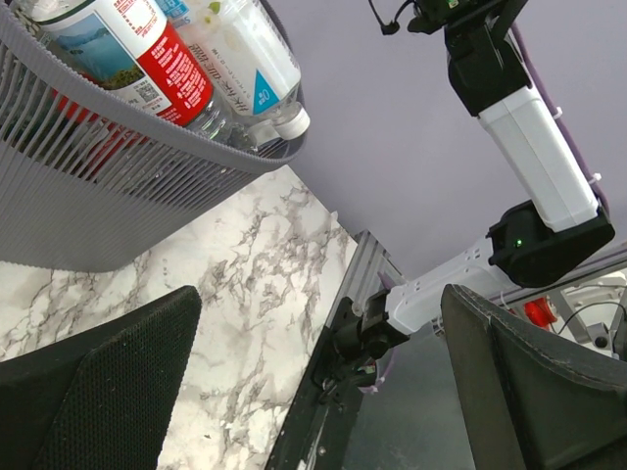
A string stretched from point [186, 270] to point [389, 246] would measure 52.4 centimetres.
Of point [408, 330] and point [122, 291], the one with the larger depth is point [408, 330].
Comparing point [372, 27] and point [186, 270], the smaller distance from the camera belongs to point [186, 270].
